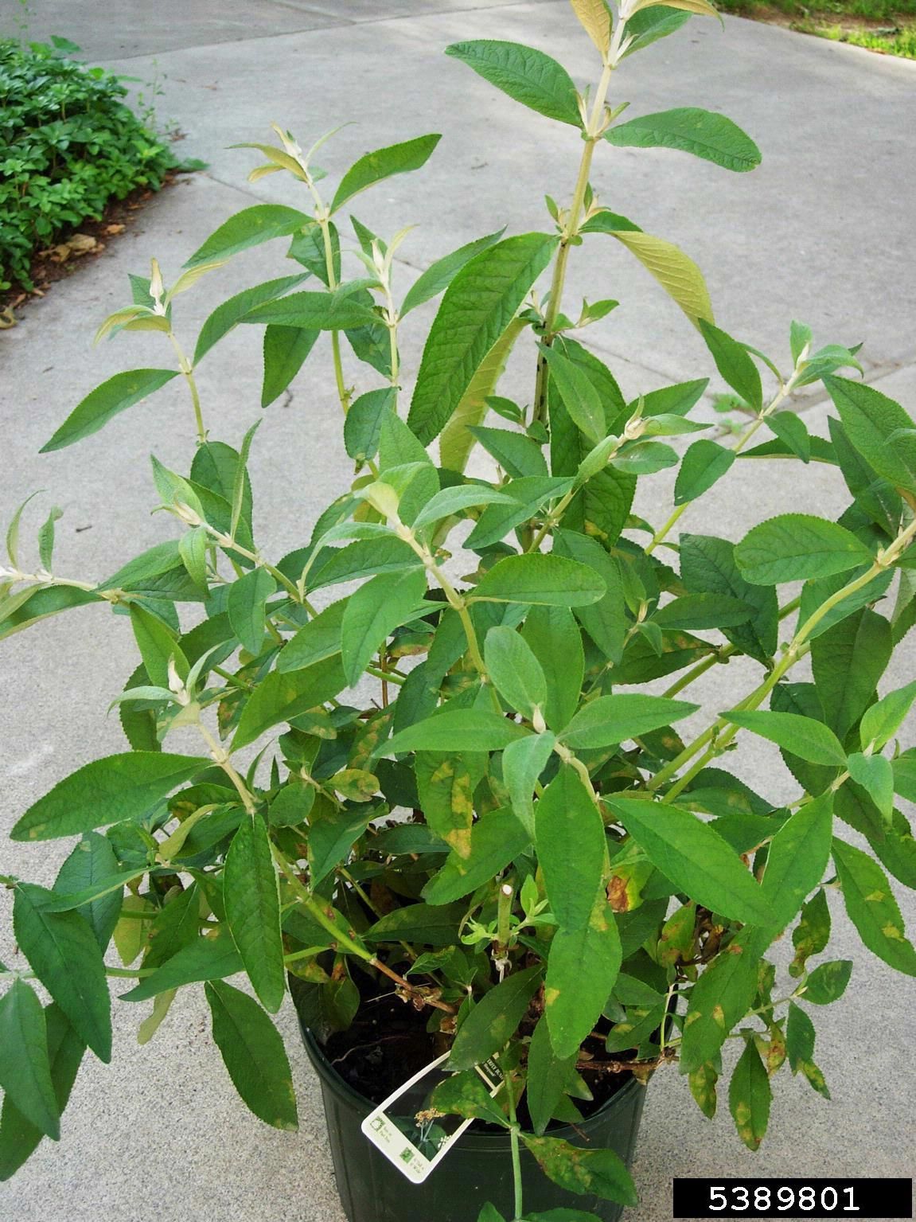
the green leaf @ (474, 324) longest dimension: 12.4 centimeters
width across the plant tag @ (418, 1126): 4.8 centimeters
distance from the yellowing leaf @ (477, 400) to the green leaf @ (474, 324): 12.5 centimeters
